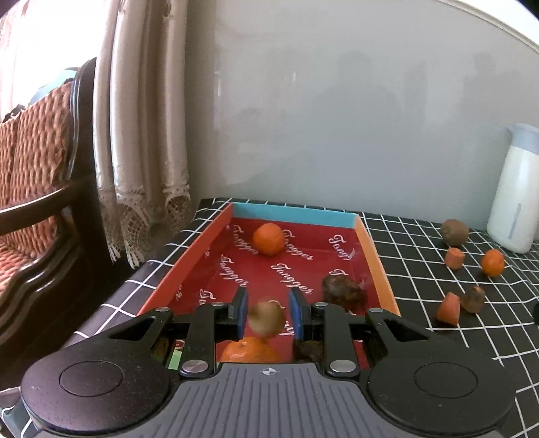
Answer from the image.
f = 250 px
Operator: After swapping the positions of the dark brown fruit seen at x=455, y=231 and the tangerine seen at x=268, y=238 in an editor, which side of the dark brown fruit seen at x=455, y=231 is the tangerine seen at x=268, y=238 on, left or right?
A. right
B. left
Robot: A.
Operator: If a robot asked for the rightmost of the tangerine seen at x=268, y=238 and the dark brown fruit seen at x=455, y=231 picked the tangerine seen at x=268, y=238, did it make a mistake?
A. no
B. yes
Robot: B.
